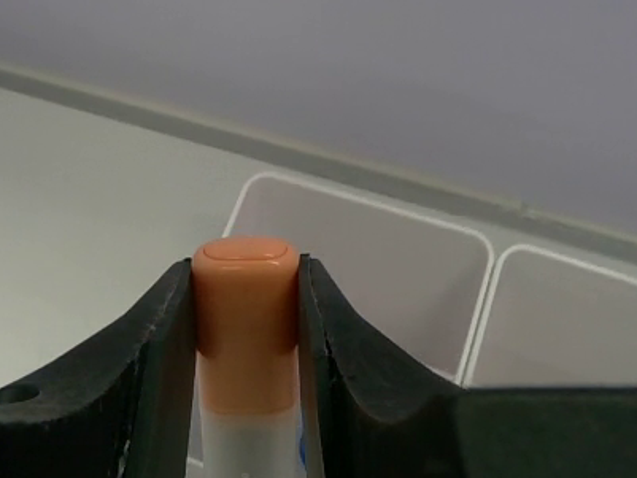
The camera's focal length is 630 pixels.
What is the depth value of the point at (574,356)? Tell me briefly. 0.250 meters, roughly.
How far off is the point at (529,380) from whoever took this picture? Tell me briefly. Estimated at 0.261 meters.
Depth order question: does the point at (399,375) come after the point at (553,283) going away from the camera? no
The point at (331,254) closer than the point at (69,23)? yes
